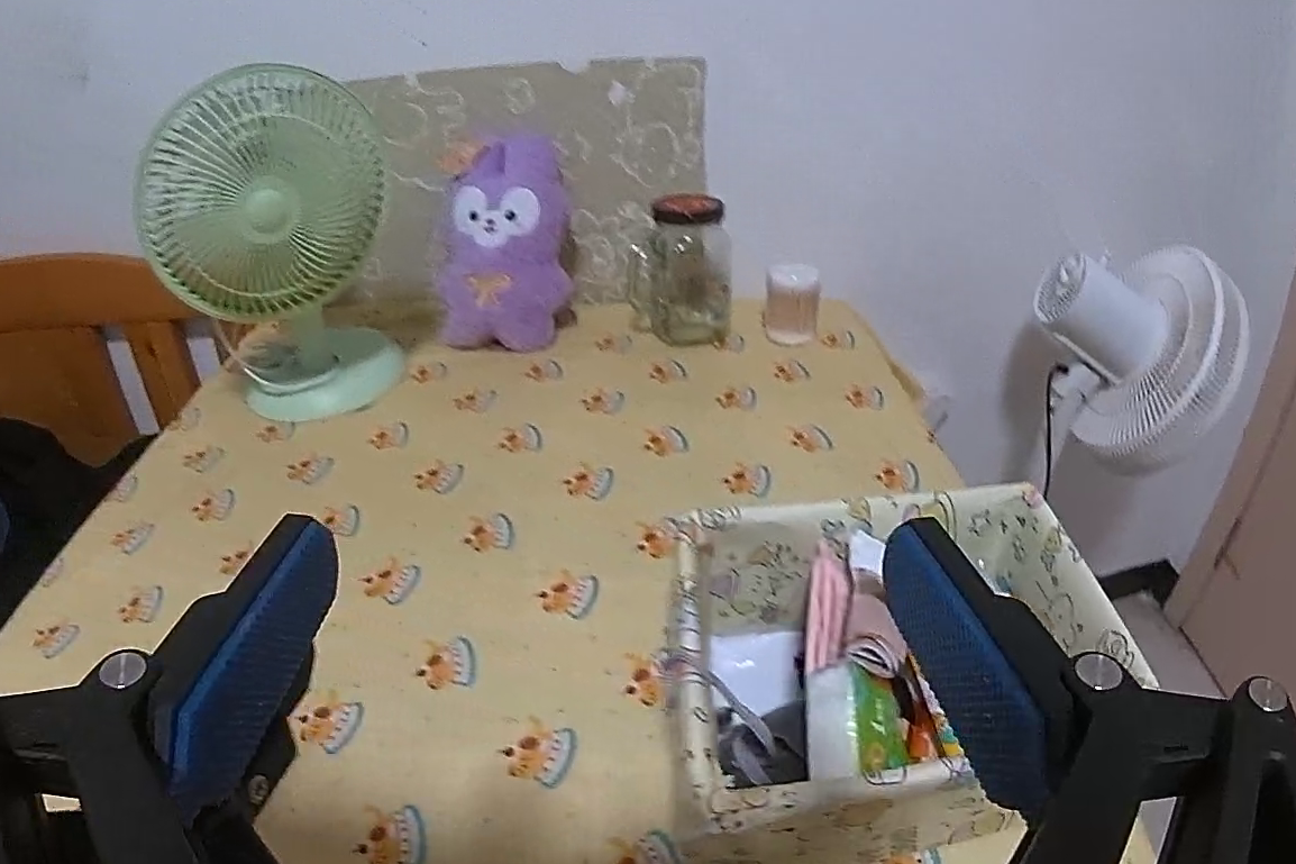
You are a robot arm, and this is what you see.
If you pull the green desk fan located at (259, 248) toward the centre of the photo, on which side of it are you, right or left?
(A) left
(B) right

B

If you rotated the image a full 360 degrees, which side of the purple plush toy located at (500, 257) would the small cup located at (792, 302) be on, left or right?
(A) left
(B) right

B

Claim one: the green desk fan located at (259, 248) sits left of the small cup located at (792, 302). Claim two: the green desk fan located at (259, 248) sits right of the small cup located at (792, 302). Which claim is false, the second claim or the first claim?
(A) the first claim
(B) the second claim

B

